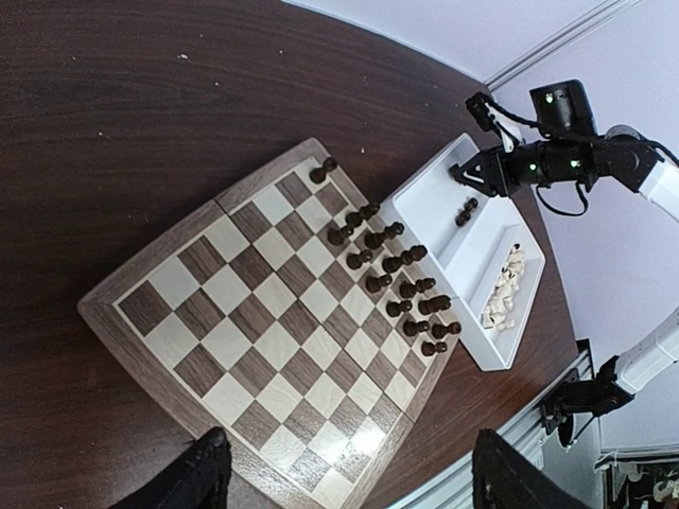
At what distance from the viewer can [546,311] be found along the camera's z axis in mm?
630

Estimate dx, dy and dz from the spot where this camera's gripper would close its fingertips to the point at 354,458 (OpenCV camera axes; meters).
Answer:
(0.003, 0.121, 0.196)

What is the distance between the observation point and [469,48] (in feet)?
2.275

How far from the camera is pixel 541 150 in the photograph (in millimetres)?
395

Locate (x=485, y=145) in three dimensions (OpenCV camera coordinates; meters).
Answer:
(0.277, -0.245, 0.671)

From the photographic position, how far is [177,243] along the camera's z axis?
256 millimetres

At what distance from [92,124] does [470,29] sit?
28.97 inches

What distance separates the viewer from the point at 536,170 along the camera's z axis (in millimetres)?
406

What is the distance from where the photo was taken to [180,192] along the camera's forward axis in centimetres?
29.3

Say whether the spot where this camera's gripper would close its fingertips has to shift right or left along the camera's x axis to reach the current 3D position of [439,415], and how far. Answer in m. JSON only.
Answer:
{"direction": "right", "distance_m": 0.106}

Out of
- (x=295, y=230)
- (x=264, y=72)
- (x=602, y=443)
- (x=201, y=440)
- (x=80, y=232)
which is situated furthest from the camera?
(x=602, y=443)

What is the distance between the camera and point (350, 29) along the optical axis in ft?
1.739

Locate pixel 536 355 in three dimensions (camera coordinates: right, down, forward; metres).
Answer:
(0.329, 0.160, 0.561)

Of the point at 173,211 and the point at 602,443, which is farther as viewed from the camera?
the point at 602,443

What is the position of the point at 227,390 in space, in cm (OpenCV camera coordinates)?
(-9.3, 9.5, 24.8)

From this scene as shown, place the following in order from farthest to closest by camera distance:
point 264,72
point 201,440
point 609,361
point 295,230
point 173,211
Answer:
point 609,361, point 264,72, point 295,230, point 173,211, point 201,440

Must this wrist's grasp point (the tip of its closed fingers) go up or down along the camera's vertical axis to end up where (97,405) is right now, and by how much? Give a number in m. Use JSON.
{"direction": "down", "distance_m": 0.052}

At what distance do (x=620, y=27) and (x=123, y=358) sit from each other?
3.517ft

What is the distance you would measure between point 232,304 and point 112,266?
0.345 ft

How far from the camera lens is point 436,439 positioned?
0.381 meters

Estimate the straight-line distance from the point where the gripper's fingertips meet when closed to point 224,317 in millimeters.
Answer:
197

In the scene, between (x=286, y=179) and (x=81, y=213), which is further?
(x=286, y=179)

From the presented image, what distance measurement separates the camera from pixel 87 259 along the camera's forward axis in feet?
0.759

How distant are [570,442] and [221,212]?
0.726m

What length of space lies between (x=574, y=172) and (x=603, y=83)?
51.8cm

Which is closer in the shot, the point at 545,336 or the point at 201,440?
the point at 201,440

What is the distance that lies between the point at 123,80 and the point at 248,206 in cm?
19.9
